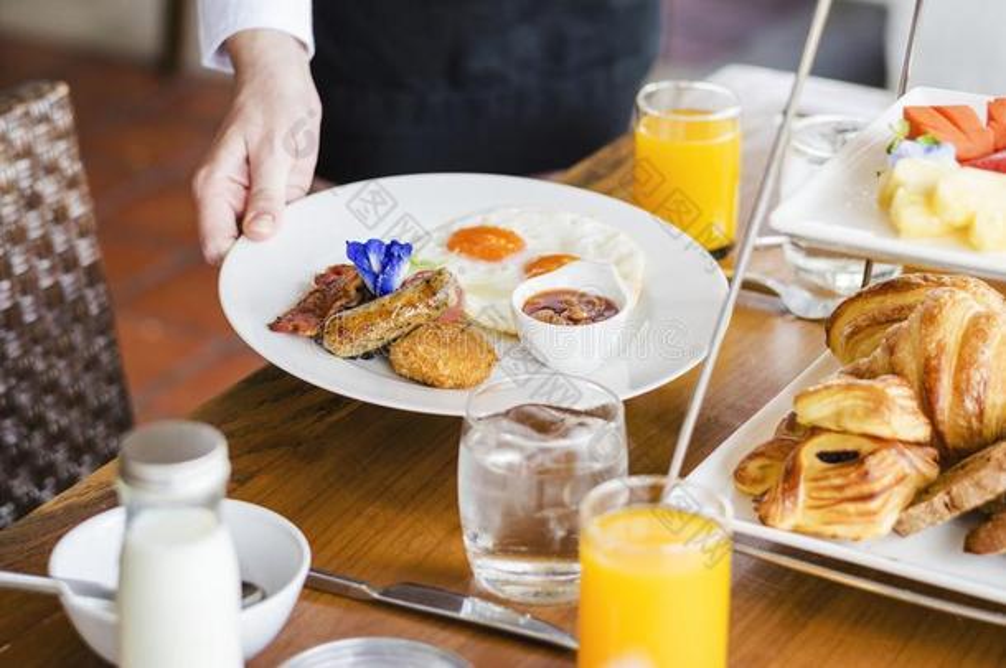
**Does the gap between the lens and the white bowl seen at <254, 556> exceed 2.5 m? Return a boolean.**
False

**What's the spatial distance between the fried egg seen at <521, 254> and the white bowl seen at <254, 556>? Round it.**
0.40 m

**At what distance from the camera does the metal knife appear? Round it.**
1.11 m

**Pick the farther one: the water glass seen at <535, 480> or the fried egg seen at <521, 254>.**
The fried egg

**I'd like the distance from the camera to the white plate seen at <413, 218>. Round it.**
1.47 m

